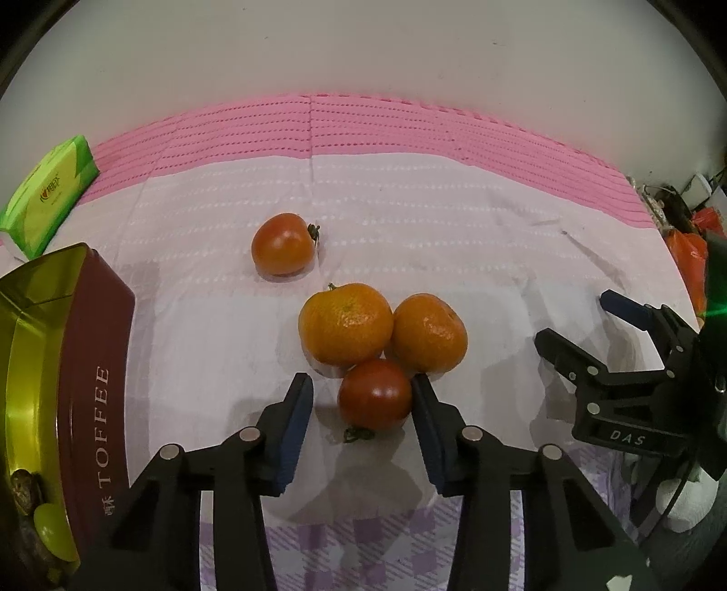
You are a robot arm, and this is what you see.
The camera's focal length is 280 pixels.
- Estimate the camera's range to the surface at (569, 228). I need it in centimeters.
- 19.5 cm
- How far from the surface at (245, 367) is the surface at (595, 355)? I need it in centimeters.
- 21.9 cm
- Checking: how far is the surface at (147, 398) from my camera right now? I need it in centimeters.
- 10.7 cm
